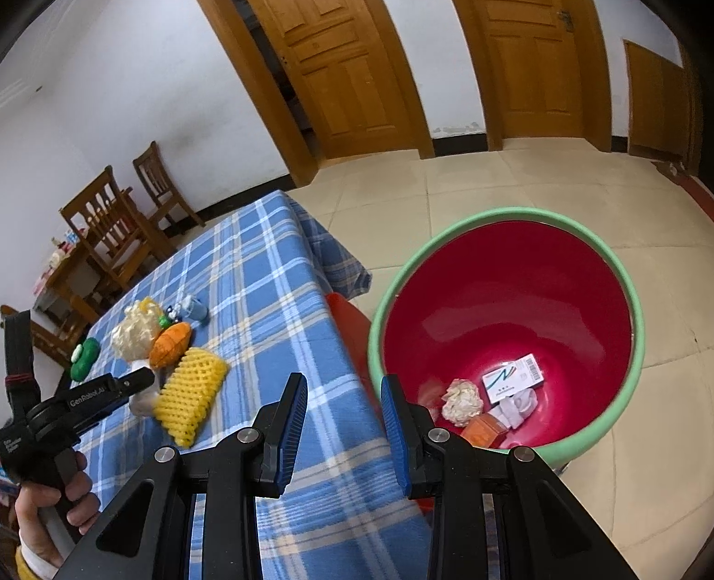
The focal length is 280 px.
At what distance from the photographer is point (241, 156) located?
1.77m

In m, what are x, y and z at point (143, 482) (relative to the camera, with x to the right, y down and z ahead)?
(-0.054, 0.048, 0.044)

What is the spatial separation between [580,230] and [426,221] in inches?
40.15

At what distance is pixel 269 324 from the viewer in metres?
0.23

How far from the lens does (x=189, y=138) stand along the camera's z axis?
5.359ft

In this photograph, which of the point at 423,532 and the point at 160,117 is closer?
the point at 423,532

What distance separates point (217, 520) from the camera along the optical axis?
40 mm

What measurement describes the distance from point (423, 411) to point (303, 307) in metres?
0.16

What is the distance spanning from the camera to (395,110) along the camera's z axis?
1.60 meters

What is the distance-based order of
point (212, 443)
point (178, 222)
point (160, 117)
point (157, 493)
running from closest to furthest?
point (157, 493) → point (212, 443) → point (160, 117) → point (178, 222)

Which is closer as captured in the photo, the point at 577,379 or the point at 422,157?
the point at 577,379

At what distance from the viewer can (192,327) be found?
0.27 meters

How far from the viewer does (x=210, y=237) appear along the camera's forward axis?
43.1cm

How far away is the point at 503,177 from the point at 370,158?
967 mm

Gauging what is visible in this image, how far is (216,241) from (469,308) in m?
0.38

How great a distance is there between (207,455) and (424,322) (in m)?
0.28

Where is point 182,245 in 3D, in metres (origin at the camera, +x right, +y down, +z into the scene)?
(-1.485, -0.406, 2.098)

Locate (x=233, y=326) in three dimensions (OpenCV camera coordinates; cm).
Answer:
(-11.6, 3.4, 24.8)

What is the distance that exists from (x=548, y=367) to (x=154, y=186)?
9.049ft

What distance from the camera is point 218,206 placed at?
212.8 centimetres

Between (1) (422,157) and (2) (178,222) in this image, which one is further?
(2) (178,222)

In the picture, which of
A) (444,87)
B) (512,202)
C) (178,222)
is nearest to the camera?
(512,202)

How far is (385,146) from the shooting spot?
1.86 meters
